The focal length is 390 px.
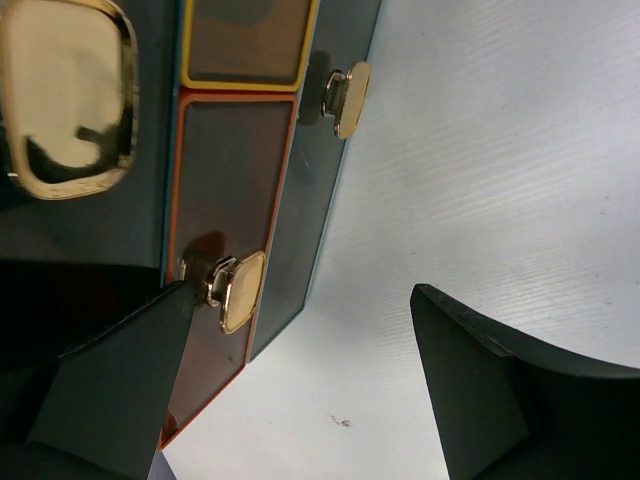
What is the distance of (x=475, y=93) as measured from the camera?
21.3 centimetres

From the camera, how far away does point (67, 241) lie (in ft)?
0.30

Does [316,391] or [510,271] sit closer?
[510,271]

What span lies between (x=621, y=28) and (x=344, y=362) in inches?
10.39

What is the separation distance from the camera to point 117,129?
8.5cm

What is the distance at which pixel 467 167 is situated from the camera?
8.94 inches

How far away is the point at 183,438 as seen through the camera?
1.492 feet

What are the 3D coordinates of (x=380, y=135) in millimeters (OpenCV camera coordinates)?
(40, -69, 244)

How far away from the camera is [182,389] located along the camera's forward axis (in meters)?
0.17

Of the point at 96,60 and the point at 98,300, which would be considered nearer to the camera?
the point at 96,60

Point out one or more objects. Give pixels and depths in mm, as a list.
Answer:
- gold knob (237, 291): 164 mm

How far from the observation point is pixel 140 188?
106 mm

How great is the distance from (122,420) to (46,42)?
0.08 m

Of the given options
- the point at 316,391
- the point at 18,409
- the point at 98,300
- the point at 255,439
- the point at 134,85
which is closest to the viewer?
the point at 18,409

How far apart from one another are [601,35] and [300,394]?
320mm

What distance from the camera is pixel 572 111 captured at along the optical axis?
0.20 m

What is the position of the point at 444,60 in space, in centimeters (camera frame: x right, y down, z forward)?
(7.1, -10.3, 21.5)

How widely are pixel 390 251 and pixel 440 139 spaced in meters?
0.08
